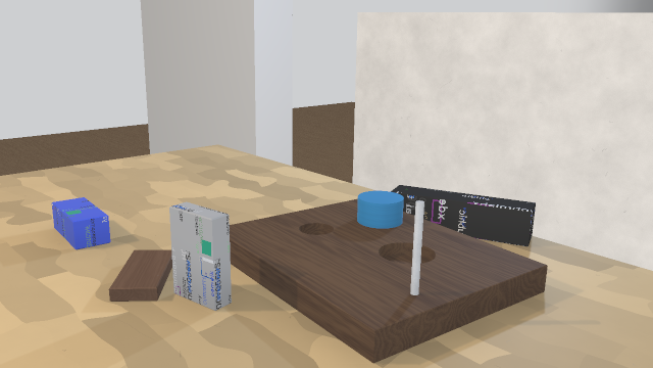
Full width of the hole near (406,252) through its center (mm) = 45 millimeters
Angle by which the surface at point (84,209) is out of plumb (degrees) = 90°
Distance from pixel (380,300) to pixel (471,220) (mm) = 206 millimeters
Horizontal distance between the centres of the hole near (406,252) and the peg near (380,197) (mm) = 78 millimeters
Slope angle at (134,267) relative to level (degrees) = 0°
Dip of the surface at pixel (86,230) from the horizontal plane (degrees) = 90°
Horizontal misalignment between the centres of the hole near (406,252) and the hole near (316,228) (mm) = 89 millimeters
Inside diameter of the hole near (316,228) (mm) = 31 millimeters
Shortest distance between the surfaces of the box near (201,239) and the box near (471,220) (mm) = 221 millimeters
